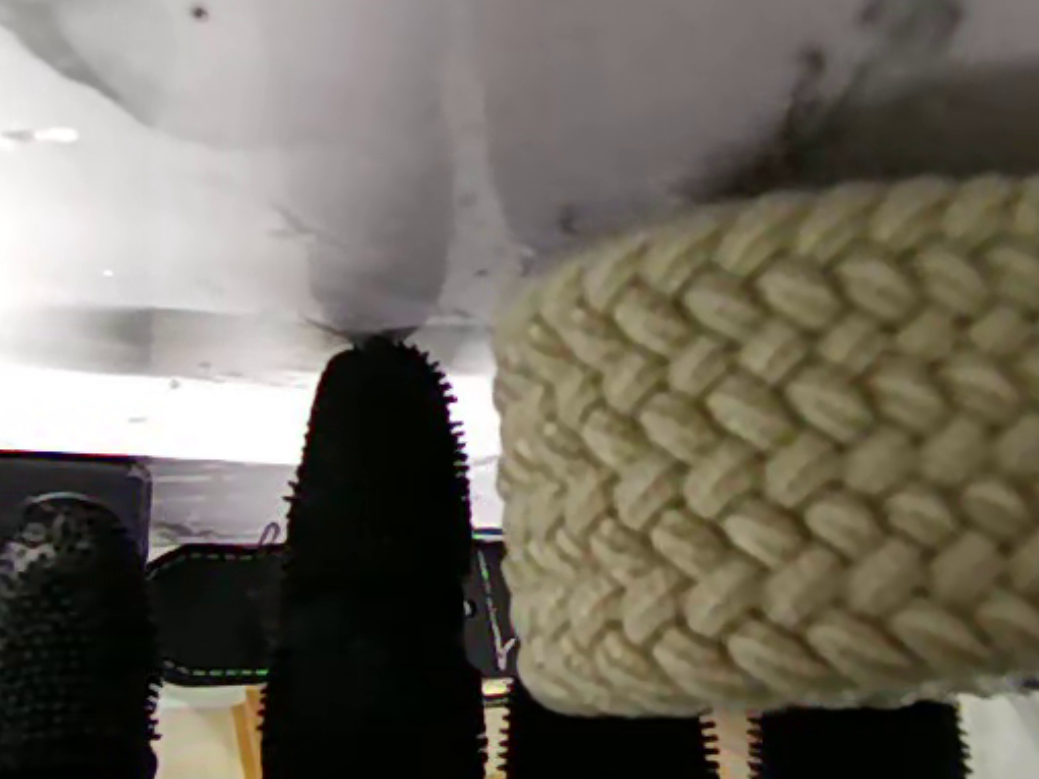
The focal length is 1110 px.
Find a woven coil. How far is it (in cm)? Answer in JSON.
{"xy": [883, 489], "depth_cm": 7.2}
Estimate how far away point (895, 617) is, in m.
0.072
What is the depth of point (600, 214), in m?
0.102
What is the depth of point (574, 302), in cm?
8.1
